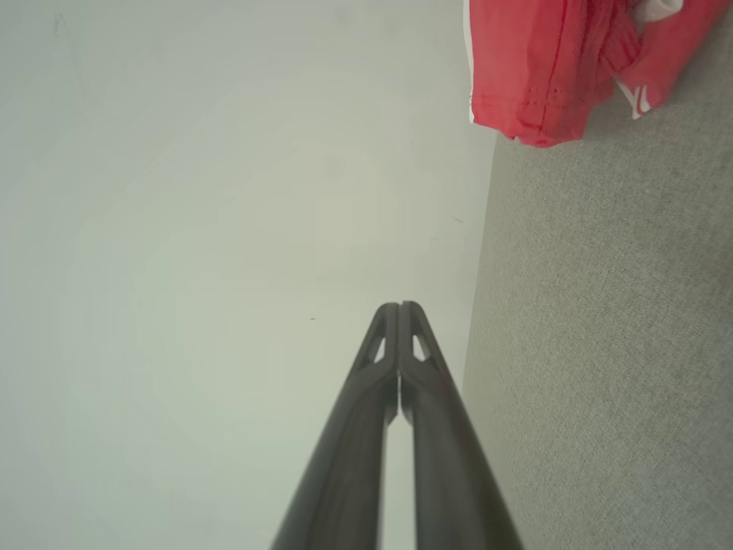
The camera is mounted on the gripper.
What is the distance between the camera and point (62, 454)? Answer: It's about 71.5 cm away.
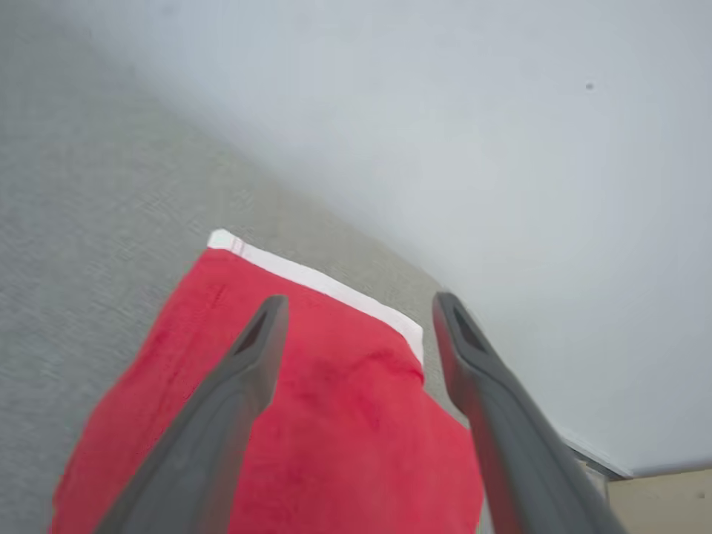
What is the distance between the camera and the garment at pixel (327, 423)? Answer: It's about 20.4 cm away.
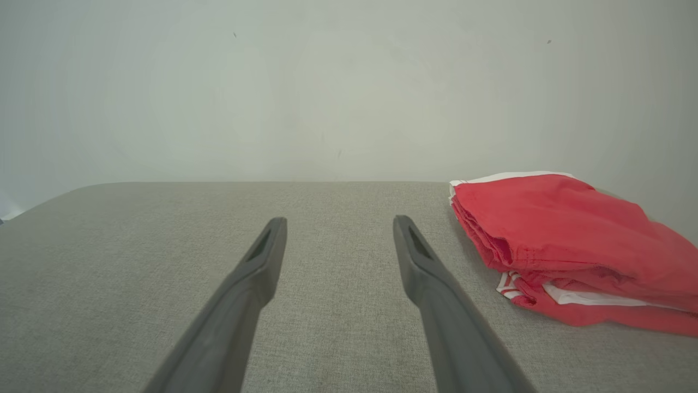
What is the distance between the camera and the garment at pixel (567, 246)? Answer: It's about 20.0 cm away.
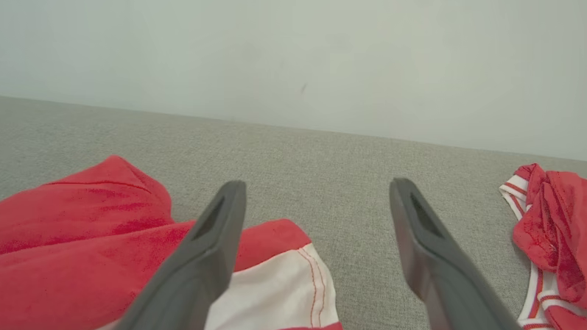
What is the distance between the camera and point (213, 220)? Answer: It's about 9.7 cm away.
